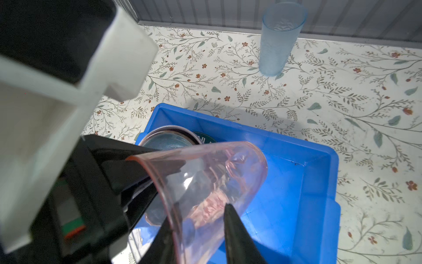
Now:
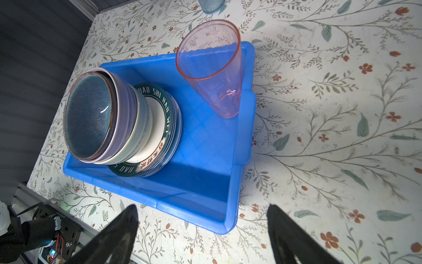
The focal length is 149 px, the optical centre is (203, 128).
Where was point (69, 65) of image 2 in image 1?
hidden
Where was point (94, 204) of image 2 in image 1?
hidden
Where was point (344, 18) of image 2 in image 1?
[393, 130]
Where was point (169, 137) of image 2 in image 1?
hidden
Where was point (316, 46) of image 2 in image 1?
[368, 148]
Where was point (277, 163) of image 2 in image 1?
hidden
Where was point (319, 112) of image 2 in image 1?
[369, 213]
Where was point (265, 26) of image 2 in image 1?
[321, 110]
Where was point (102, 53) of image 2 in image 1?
hidden
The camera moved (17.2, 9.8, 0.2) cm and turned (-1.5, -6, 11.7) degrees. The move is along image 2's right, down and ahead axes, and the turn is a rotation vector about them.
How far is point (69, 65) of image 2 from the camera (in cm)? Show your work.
Match in image 1: hidden, so can't triangulate
Depth: about 64.6 cm
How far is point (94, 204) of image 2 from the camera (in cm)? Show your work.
Match in image 1: hidden, so can't triangulate
Depth: about 37.9 cm
